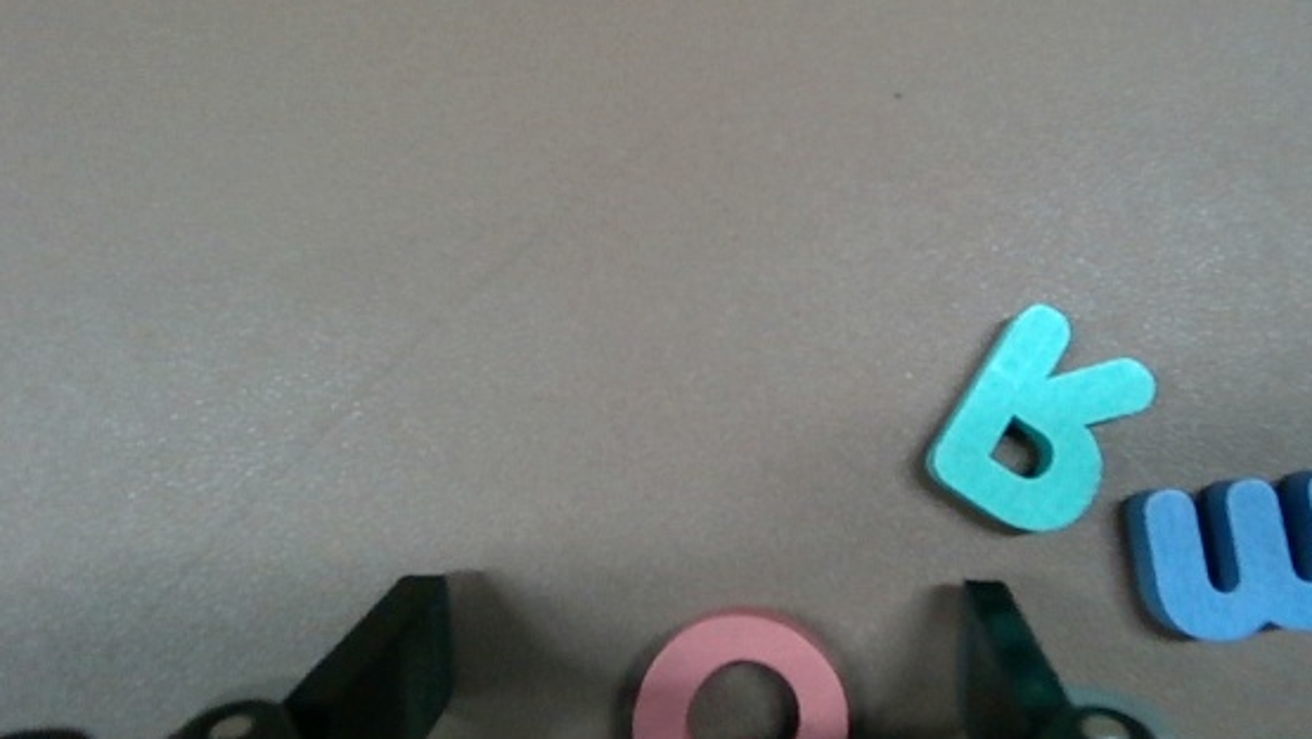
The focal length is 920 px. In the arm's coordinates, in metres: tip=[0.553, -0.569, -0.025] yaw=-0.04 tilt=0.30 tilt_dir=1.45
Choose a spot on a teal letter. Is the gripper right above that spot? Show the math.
Teal letter: at (1036, 422)
Where the gripper would land: (707, 629)
Error right in the image ≈ 0.054 m
Error up in the image ≈ 0.034 m
Image right, in the arm's axes = (cos(yaw), sin(yaw)) = (cos(-0.04), sin(-0.04)) = (0.999, -0.040)
Image up, in the arm's axes = (-sin(yaw), cos(yaw)) = (0.040, 0.999)
Move = error right × image right + error up × image up = 0.054 × (0.999, -0.040) + 0.034 × (0.040, 0.999) = (0.055, 0.032) m
Goal = tip + move = (0.553, -0.569) + (0.055, 0.032) = (0.608, -0.537) m
Length of the move = √(0.055² + 0.032²) = 0.064 m
Lined up (within 0.02 m)? 0.064 ≥ 0.02, so no
